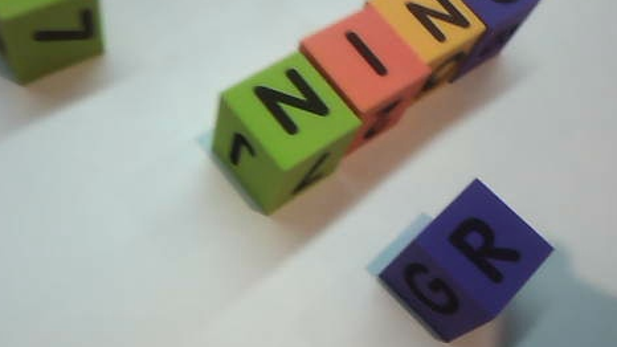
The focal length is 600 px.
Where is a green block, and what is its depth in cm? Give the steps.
Pixel: (285, 126)
Edge pixels: (232, 170), (331, 86)
Span in the image = sqrt((331 - 232)^2 + (170 - 86)^2) = 130 px
Real span: about 6.7 cm
Distance = focal length * real span / span in the image = 600 * 6.7 / 130 = 30.9 cm
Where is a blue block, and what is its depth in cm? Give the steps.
Pixel: (464, 268)
Edge pixels: (417, 315), (517, 215)
Span in the image = sqrt((517 - 417)^2 + (315 - 215)^2) = 141 px
Real span: about 7.0 cm
Distance = focal length * real span / span in the image = 600 * 7.0 / 141 = 29.8 cm
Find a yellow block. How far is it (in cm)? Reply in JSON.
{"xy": [423, 9], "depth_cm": 33.3}
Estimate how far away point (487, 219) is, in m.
0.286
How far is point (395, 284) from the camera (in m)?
0.310
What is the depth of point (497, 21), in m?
0.341
